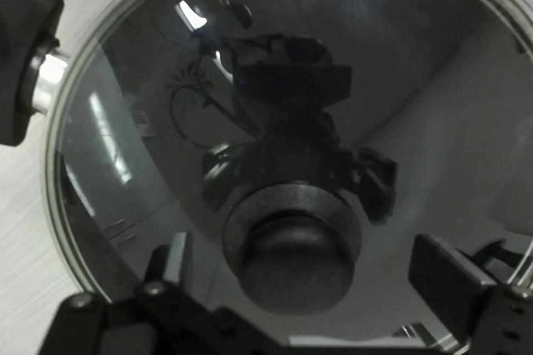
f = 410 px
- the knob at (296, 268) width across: 4 cm.
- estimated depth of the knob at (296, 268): 16 cm.
